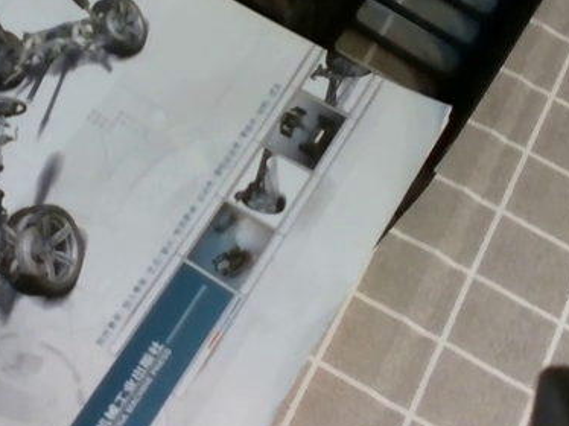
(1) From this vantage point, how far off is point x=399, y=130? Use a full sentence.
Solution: From the viewpoint of this photo, point x=399, y=130 is 13 inches away.
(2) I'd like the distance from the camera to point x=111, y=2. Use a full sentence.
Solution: Point x=111, y=2 sits 14 inches from the camera.
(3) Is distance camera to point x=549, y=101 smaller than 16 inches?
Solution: No.
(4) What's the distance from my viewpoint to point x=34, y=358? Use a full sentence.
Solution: The estimated depth of point x=34, y=358 from the camera is 12 inches.
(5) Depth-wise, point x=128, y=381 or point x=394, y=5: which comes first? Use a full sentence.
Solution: For point x=128, y=381 versus point x=394, y=5, closer to the camera is point x=128, y=381.
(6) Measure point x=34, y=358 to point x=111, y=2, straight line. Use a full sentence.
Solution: In the real scene, point x=34, y=358 and point x=111, y=2 are separated by 5 inches, point to point.
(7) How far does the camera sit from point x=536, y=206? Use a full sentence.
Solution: The estimated depth of point x=536, y=206 from the camera is 19 inches.
